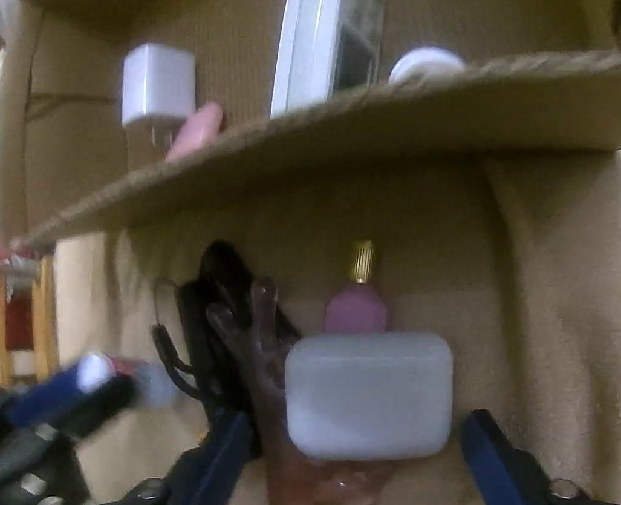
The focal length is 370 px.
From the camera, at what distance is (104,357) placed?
15.4 cm

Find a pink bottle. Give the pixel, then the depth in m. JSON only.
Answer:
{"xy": [357, 312], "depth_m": 0.127}

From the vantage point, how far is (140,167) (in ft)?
0.748

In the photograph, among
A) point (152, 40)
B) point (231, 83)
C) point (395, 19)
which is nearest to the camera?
point (395, 19)

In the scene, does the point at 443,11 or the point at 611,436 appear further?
the point at 443,11

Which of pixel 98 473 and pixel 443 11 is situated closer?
pixel 443 11

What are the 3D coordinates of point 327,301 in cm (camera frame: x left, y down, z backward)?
(-0.6, 1.9, -14.0)

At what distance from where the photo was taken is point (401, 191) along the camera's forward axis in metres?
0.131

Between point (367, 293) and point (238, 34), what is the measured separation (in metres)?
0.156

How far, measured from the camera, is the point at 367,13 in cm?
12.1

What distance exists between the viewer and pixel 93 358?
0.153 m

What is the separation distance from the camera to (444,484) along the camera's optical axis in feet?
0.337

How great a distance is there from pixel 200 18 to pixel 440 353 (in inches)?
8.94

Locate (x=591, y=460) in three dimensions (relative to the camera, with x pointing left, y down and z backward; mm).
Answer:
(-87, 61, -77)

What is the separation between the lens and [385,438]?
3.92 inches

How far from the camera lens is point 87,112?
21.0 cm

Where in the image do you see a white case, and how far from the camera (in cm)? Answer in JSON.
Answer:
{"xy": [369, 393], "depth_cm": 10.3}

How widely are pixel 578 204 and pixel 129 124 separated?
20.3 cm

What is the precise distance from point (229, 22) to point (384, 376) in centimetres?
19.8
